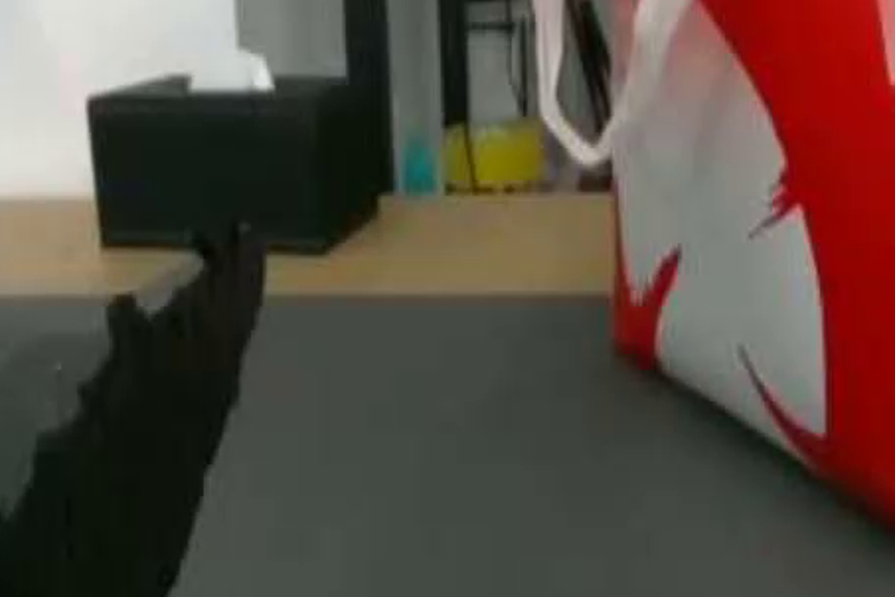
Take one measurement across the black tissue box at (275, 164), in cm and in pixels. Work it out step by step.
Physical size ≈ 22.8 cm
Opposite edges: (93, 161), (379, 166)
Size in the image = √((379 - 93)² + (166 - 161)²) = 286 px
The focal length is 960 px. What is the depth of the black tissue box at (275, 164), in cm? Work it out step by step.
Distance = focal length · physical size / size in the image = 960 · 22.8 / 286 = 76.5 cm
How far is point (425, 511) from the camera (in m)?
0.435
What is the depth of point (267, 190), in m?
0.750
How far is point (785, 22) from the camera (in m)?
0.364
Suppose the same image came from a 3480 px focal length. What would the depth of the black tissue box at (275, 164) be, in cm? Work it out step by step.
Distance = focal length · physical size / size in the image = 3480 · 22.8 / 286 = 277.4 cm
